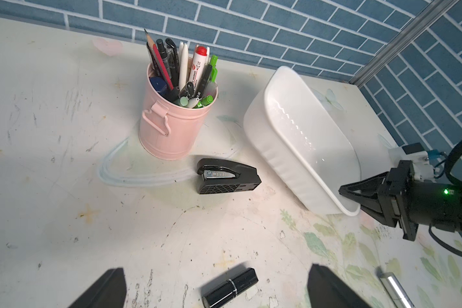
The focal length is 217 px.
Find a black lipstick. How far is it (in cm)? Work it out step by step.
Location: (230, 289)
Opposite edges: (204, 306), (255, 272)
Span in pixels = sqrt((255 - 204)^2 + (306 - 272)^2) = 61 px
Physical span: about 7.6 cm
Depth = focal length * physical span / span in pixels = 217 * 7.6 / 61 = 27.0 cm
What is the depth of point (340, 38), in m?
0.63
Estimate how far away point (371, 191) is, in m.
0.34
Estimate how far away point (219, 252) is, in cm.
30.6
